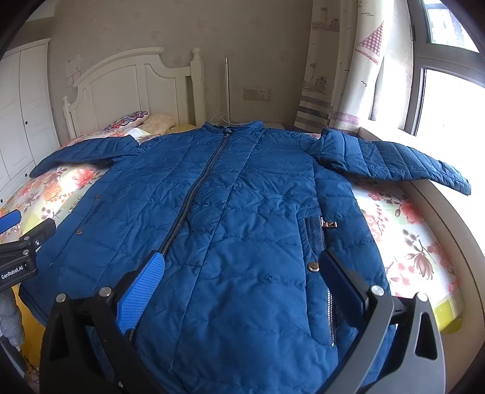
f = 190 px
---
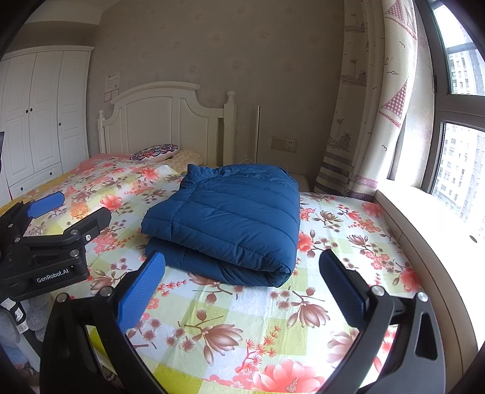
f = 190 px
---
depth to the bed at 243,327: 21 cm
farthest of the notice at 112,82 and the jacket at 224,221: the notice
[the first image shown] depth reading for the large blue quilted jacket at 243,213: 24 cm
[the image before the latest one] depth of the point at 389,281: 17 cm
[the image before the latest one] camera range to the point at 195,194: 28 cm
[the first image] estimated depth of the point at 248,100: 112 cm
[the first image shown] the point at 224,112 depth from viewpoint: 118 cm
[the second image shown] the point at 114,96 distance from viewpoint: 137 cm
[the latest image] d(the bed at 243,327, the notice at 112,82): 221 cm
